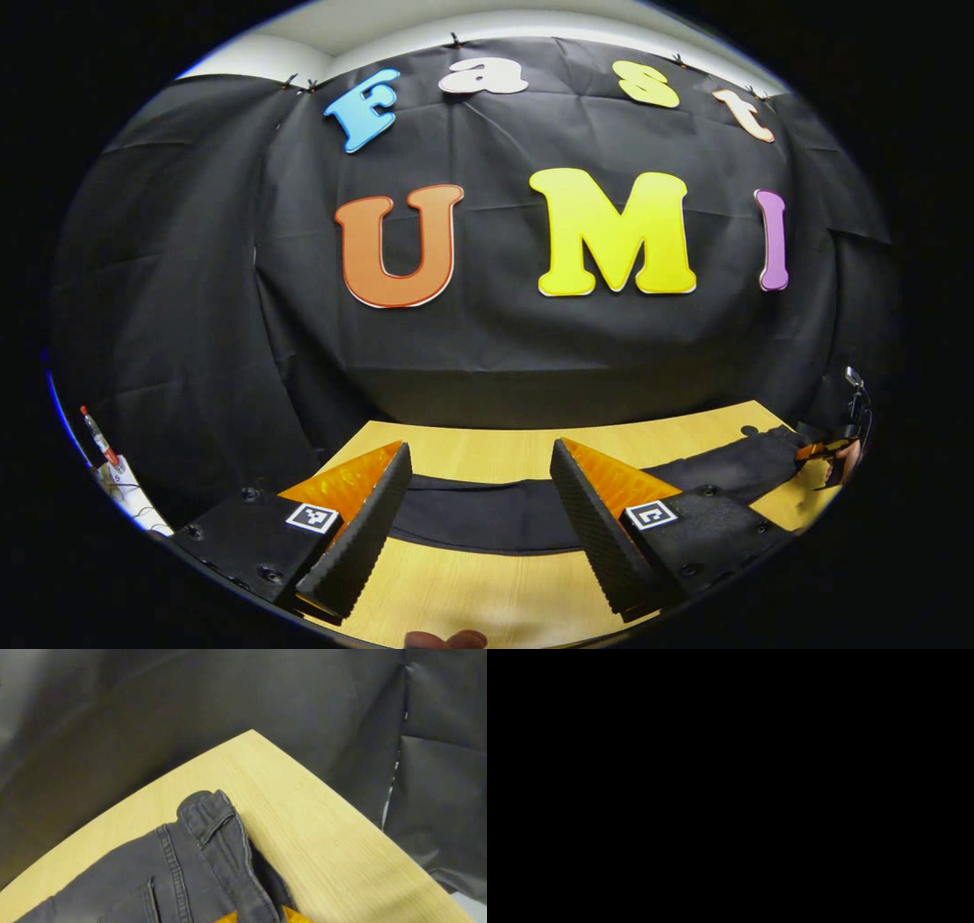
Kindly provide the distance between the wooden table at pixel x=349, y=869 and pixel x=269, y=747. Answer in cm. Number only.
24.3

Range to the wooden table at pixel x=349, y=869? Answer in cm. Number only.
15.5

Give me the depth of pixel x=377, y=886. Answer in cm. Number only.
13.3

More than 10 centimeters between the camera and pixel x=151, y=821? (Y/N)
Y

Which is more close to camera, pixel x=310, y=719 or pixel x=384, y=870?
pixel x=384, y=870

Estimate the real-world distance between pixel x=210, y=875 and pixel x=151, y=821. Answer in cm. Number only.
15.5

